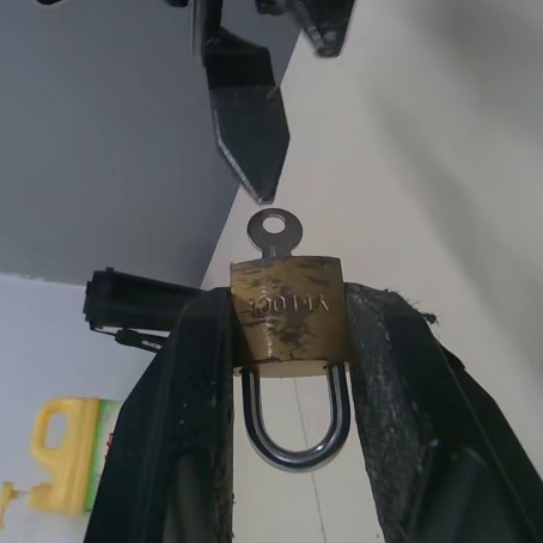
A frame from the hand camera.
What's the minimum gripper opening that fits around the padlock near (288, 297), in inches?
0.8 in
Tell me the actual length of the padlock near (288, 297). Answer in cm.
5.8 cm
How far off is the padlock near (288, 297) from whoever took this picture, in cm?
9.2 cm
